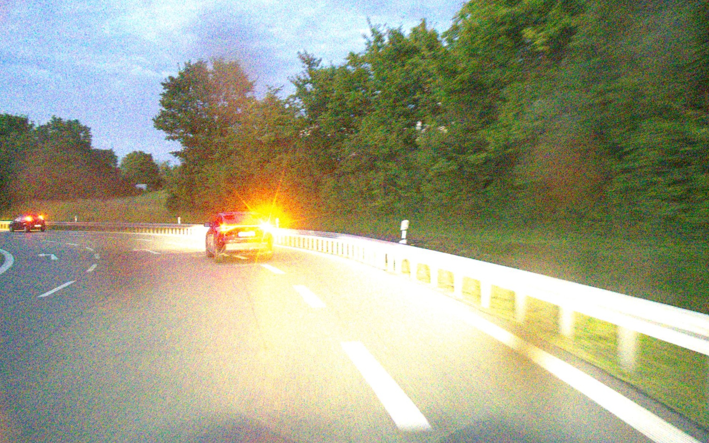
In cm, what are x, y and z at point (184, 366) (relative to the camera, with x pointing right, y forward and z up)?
(-180, 657, -146)

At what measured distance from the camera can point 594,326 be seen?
27.3ft

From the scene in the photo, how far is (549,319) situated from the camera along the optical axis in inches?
359

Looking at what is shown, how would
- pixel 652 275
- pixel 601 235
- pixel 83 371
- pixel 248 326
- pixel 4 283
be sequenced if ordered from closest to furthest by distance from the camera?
pixel 83 371
pixel 248 326
pixel 652 275
pixel 601 235
pixel 4 283

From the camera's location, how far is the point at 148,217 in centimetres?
5348

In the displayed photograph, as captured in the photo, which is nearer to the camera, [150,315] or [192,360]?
[192,360]

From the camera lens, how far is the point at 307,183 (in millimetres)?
35685

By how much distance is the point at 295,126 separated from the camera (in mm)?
34736

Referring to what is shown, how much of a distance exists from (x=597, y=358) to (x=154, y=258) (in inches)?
805

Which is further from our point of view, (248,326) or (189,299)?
(189,299)

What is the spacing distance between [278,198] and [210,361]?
32375mm

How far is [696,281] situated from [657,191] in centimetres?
340

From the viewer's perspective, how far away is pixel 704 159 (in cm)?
1030

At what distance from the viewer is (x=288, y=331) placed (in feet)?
27.3

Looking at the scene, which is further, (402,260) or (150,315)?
(402,260)

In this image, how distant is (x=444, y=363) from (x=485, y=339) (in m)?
1.34

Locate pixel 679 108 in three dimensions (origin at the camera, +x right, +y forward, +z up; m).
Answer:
(5.94, 11.15, 1.97)

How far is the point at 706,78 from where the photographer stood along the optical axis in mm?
10263

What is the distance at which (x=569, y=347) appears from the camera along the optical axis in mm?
7072

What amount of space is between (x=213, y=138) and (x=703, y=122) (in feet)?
137

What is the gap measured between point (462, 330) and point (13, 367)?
531 cm

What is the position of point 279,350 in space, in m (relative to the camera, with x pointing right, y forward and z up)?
(-0.87, 7.21, -1.44)

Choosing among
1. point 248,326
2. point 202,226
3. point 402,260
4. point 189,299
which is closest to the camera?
point 248,326
